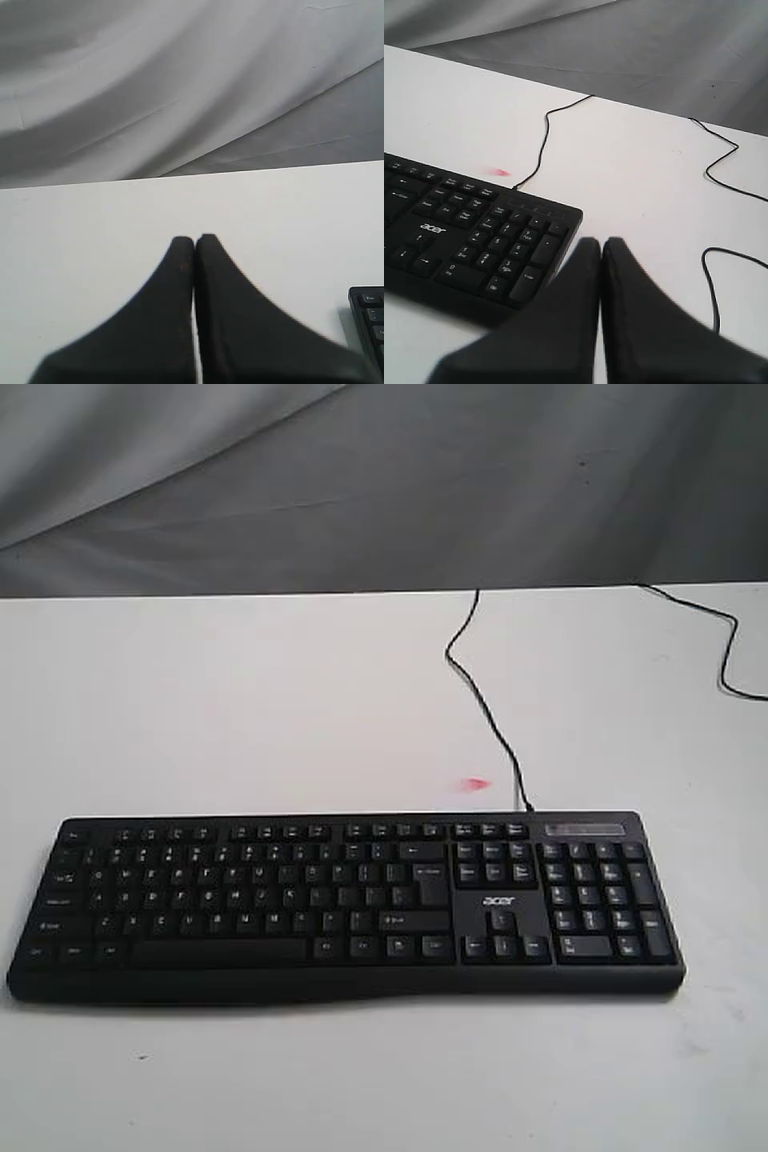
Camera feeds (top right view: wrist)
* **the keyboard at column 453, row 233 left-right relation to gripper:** left
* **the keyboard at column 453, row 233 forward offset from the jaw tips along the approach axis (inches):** 7.9
